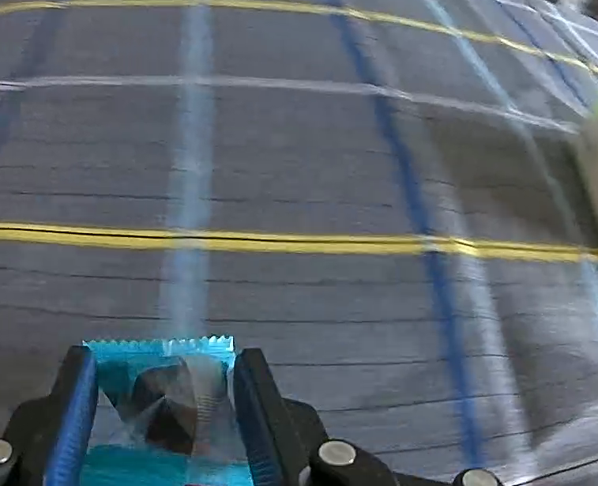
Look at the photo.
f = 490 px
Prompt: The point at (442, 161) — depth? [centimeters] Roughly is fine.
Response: Roughly 25 cm

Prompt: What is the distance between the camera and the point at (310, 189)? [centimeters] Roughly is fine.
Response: Roughly 22 cm

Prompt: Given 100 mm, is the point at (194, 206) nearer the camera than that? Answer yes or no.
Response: No

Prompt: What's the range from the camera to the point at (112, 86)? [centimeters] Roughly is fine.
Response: Roughly 24 cm

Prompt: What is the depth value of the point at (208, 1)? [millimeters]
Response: Roughly 324 mm

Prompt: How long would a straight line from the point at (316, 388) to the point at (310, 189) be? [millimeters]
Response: Roughly 93 mm

